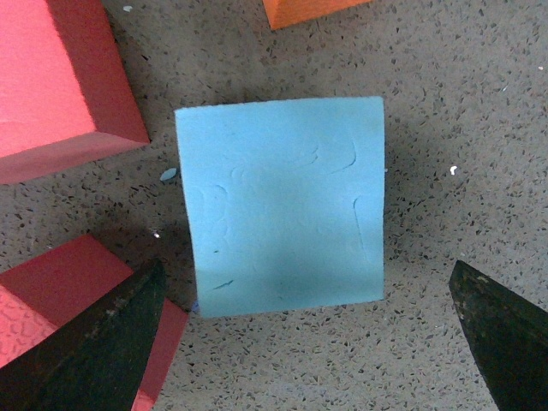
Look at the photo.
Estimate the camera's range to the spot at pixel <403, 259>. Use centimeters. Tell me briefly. The distance between the lens and the spot at pixel <403, 259> is 16.8 cm.
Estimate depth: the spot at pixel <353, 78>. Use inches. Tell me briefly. The camera sees the spot at pixel <353, 78> at a depth of 6.1 in.
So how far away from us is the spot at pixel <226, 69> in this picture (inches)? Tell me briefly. In this image, the depth of the spot at pixel <226, 69> is roughly 5.8 in.
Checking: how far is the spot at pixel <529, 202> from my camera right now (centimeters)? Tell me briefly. Relative to the camera, the spot at pixel <529, 202> sits at a depth of 17.1 cm.
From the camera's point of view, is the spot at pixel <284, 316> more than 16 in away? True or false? false
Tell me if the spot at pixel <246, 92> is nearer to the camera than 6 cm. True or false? false
